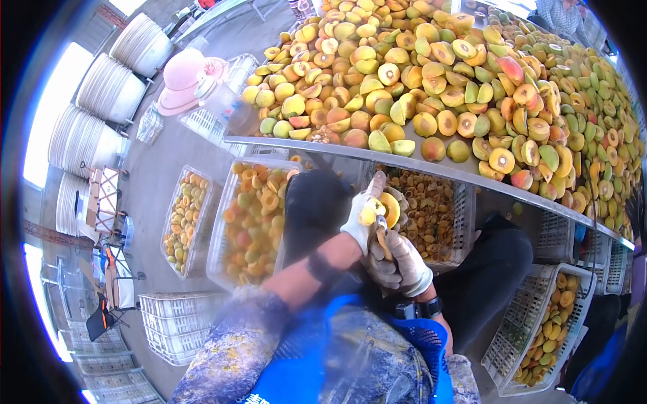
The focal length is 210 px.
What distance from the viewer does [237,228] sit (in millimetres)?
730

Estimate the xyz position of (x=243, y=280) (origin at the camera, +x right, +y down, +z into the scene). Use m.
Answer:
(-0.354, 0.271, 0.658)

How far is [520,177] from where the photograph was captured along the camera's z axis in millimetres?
315

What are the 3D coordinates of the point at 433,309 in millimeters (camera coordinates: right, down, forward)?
(166, 186, 314)

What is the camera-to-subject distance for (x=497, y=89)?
306 mm

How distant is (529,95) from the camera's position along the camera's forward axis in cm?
24.4

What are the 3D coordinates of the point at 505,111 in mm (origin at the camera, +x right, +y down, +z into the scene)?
(359, -207, 309)

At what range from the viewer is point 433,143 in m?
0.42

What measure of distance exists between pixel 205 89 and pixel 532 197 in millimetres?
803

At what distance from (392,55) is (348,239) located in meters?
0.47

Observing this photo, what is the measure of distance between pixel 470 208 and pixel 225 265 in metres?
0.88

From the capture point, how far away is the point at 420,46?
1.210 feet

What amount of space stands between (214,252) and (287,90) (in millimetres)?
663

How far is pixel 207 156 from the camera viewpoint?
121.6 centimetres

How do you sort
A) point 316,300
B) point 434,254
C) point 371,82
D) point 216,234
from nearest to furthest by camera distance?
point 316,300, point 371,82, point 434,254, point 216,234

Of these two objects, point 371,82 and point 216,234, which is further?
point 216,234

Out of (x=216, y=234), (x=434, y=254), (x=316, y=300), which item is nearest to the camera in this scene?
(x=316, y=300)

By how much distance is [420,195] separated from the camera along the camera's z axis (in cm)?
70.7

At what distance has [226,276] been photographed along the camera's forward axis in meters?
0.69

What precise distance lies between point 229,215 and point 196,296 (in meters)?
0.36

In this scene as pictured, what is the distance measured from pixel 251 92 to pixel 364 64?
0.34 metres

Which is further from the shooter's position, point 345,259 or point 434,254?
point 434,254
